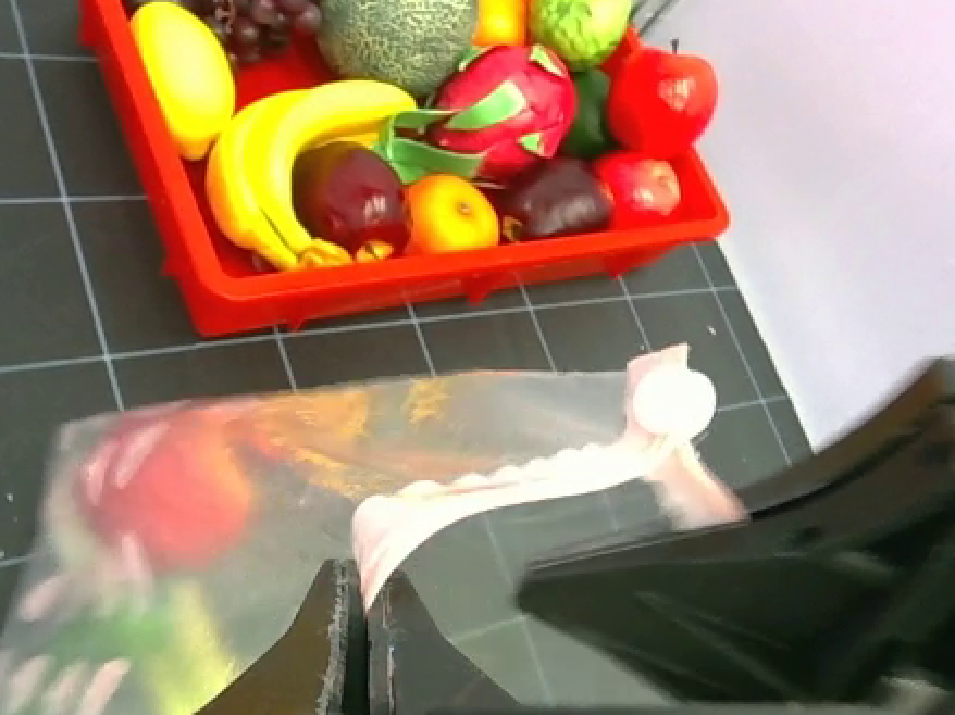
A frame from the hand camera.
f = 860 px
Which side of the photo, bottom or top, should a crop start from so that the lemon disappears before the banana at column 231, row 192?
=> Top.
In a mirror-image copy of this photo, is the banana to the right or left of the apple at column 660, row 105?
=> Right.
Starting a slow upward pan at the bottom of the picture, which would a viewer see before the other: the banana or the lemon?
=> The banana.
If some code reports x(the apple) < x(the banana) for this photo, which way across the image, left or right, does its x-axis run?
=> Left.
